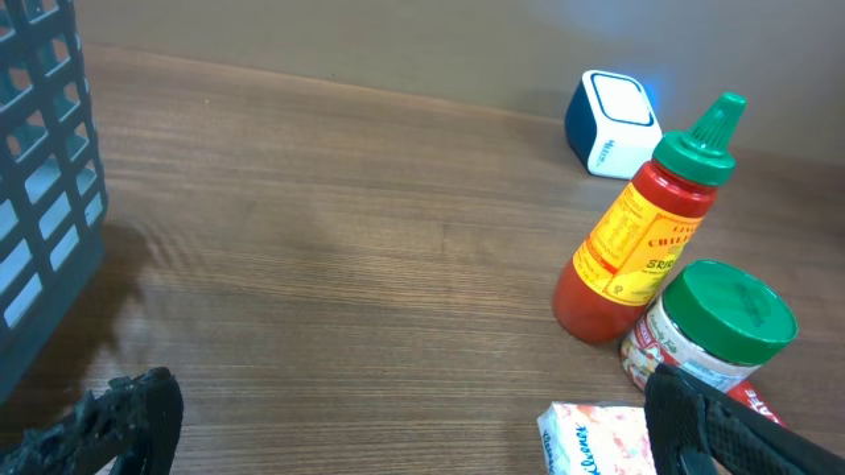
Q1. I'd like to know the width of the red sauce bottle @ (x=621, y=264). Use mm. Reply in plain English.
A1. The width across the red sauce bottle @ (x=621, y=264) works out to 47 millimetres.

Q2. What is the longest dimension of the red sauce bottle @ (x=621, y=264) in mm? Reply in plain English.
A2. Lengthwise, the red sauce bottle @ (x=621, y=264) comes in at around 181 millimetres.

